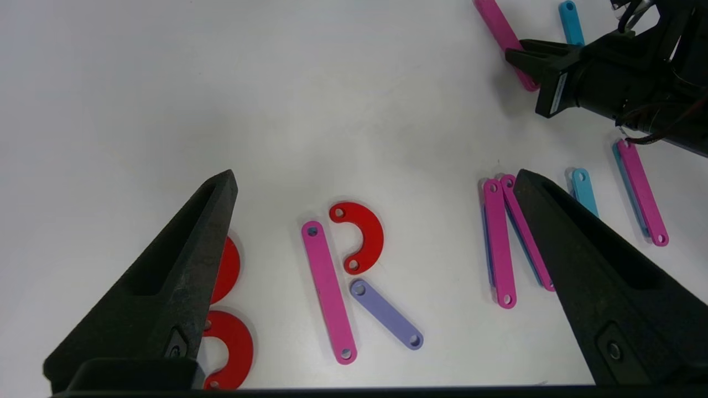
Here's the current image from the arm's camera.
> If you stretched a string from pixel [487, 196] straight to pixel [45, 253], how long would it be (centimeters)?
40.2 cm.
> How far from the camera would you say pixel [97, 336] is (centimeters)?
6.5 cm.
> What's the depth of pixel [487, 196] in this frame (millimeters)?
363 mm.
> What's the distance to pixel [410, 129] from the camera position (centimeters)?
36.9 cm.
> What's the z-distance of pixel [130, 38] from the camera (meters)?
0.330 m.
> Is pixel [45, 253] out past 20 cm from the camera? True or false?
True.
